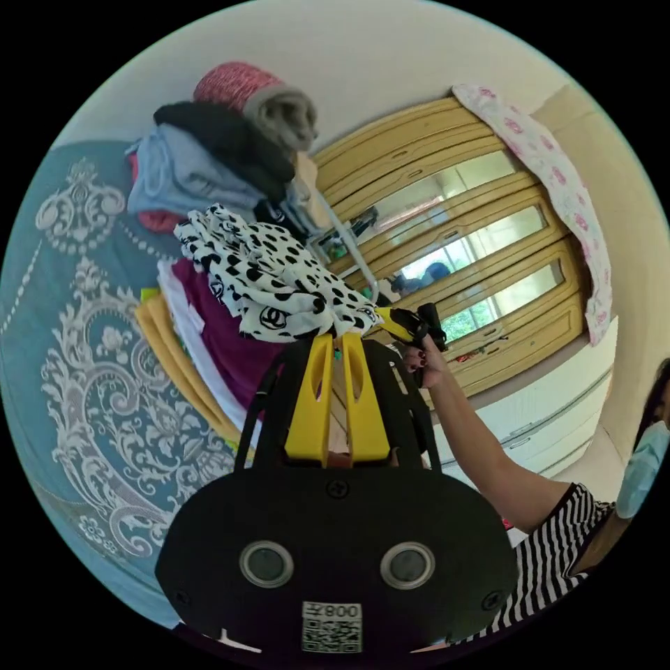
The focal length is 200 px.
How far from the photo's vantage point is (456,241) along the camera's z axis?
3.420ft

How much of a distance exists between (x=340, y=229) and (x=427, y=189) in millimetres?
643

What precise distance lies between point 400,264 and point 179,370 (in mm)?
1241

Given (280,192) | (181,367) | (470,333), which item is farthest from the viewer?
(470,333)

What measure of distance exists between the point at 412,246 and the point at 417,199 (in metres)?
0.317

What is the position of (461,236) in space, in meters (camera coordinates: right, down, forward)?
(0.785, -0.654, 0.990)

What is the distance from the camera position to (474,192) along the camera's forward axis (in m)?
0.851

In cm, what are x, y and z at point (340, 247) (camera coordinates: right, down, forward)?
(1.4, -61.5, 122.4)

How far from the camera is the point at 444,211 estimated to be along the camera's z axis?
3.160ft

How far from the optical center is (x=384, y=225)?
1.095 metres

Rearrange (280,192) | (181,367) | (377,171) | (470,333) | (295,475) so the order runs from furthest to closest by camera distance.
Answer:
(470,333)
(377,171)
(280,192)
(181,367)
(295,475)

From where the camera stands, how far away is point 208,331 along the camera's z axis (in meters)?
0.273

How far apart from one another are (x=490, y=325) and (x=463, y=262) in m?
0.490

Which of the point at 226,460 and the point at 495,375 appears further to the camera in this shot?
the point at 495,375

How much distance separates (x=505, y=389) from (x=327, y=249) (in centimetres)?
177.9

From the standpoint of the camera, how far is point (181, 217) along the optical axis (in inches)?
12.03

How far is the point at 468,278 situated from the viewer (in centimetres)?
108.4

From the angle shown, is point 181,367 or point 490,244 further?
point 490,244

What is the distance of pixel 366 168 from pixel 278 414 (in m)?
1.403

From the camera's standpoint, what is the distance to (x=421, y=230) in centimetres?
104.8

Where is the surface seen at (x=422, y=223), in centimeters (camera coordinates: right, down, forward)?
(52.8, -72.3, 102.9)

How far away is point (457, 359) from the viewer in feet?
4.227

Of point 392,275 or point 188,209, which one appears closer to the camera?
point 188,209
